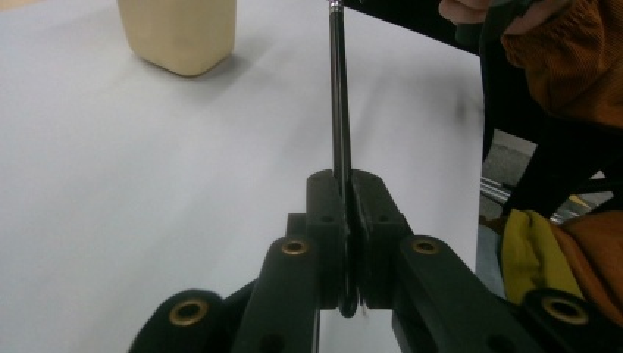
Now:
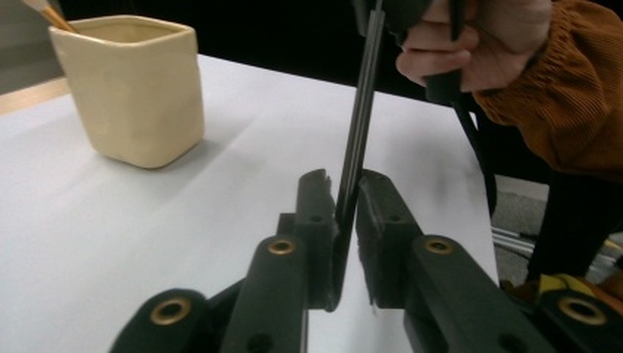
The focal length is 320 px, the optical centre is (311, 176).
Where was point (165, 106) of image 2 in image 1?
[204, 16]
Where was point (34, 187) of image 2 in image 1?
[81, 81]
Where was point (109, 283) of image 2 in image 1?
[162, 170]
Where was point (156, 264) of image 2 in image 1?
[199, 159]
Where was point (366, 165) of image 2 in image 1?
[381, 97]
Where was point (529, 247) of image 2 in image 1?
[506, 196]
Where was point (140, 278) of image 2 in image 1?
[187, 169]
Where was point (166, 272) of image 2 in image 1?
[209, 167]
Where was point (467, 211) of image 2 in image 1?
[464, 149]
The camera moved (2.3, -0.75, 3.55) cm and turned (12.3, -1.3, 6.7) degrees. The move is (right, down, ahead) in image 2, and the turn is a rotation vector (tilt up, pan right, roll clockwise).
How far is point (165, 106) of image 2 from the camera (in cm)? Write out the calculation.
In image 1: (204, 16)
Lens distortion: small
Without the rotation = (204, 16) rotated by (-12.3, 1.3, -6.7) degrees = (207, 107)
Disparity in x = 207 - 165 = 42 px
Pixels from centre = 207 - 311 = -104 px
Depth = (focal length * move right - pixels from centre * move ahead) / disparity = (320 * 2.3 - (-104) * 3.55) / 42 = (736 - (-369.2)) / 42 = 1105.2 / 42 = 26.3 cm
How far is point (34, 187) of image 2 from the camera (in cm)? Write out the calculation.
In image 1: (81, 81)
Lens distortion: small
Without the rotation = (81, 81) rotated by (-12.3, 1.3, -6.7) degrees = (93, 178)
Disparity in x = 93 - 34 = 59 px
Pixels from centre = 93 - 311 = -218 px
Depth = (focal length * move right - pixels from centre * move ahead) / disparity = (320 * 2.3 - (-218) * 3.55) / 59 = (736 - (-773.9)) / 59 = 1509.9 / 59 = 25.6 cm
